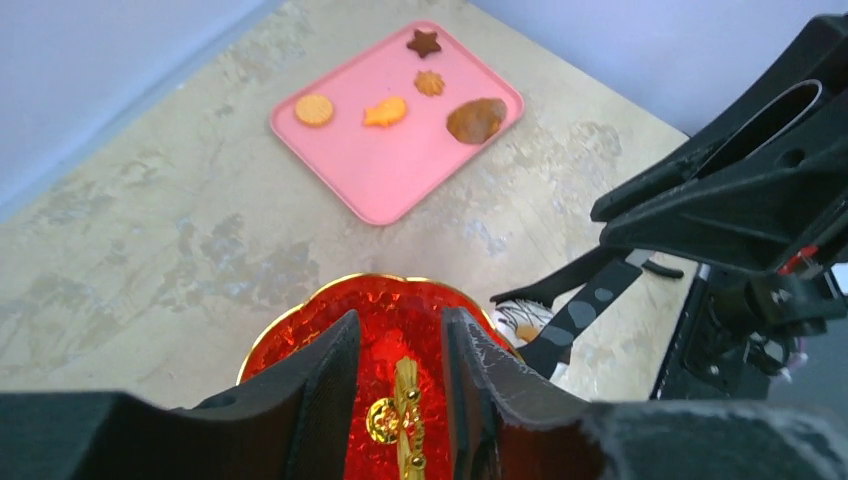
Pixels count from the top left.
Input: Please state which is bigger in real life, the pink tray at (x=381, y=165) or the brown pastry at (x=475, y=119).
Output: The pink tray.
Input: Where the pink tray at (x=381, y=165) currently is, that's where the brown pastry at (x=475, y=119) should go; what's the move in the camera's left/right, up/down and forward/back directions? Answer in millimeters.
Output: Left by 123 mm, down by 66 mm, back by 22 mm.
